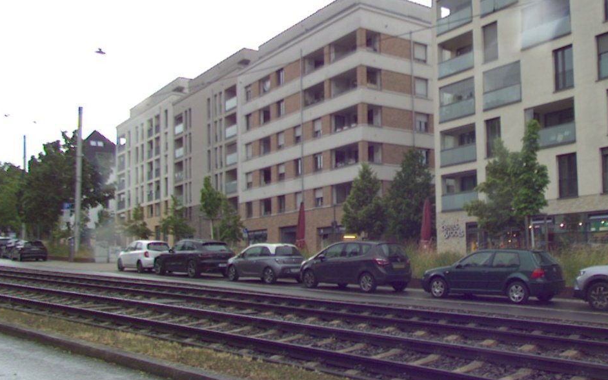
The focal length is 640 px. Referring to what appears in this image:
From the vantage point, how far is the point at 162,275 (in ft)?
95.4

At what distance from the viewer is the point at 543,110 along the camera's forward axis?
35199 mm

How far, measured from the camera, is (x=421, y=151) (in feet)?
171

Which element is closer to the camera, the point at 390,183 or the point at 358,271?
the point at 358,271

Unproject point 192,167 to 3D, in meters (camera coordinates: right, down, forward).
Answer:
(-12.85, -2.54, 77.76)

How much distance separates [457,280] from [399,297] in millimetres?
3309

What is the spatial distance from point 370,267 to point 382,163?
1223 inches

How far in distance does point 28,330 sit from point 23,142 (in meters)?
66.7

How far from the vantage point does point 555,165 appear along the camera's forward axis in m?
33.8

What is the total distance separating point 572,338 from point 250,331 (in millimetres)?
5335

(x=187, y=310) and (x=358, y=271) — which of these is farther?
(x=358, y=271)

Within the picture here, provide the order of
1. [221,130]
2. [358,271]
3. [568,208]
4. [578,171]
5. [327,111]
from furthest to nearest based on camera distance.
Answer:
[221,130] → [327,111] → [578,171] → [568,208] → [358,271]

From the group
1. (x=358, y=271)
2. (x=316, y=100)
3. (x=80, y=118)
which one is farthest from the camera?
(x=316, y=100)

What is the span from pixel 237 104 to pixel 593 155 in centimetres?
4282

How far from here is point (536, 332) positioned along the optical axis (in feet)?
34.4

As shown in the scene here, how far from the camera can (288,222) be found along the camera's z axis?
2285 inches

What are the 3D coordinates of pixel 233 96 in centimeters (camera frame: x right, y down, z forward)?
(-744, -982, 7167)

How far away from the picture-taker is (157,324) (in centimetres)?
1235

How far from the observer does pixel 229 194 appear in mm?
69492

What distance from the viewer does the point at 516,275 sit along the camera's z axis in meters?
16.1

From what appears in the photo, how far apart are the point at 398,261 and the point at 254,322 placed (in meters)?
9.41

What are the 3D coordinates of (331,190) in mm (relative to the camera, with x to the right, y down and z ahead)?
(2306, -6, 52503)

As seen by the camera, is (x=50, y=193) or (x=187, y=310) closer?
(x=187, y=310)
